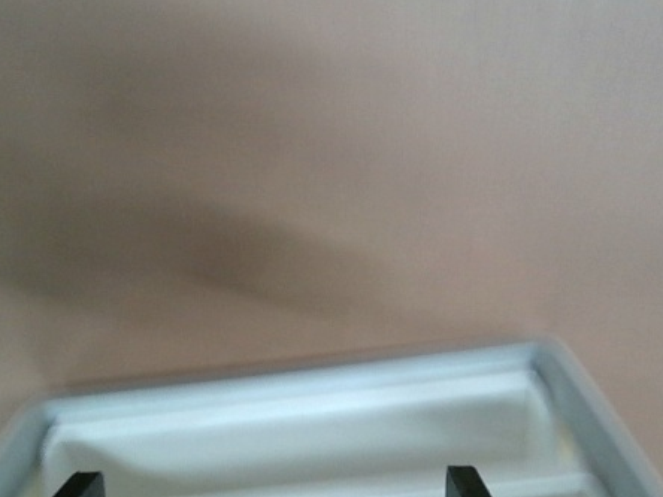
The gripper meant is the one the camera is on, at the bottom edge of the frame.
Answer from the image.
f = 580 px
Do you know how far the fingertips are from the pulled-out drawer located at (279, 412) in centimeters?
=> I'd put it at 13.4 cm.
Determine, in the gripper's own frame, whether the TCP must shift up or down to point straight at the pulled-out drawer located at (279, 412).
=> You'd move down.
